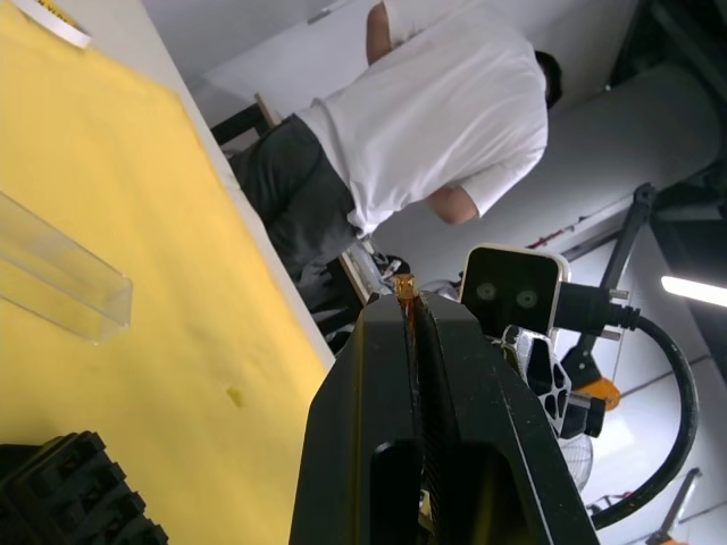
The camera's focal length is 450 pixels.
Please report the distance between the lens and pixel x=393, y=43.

~109 cm.

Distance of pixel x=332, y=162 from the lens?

~105 cm.

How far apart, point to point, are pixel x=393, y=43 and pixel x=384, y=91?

~14 cm.

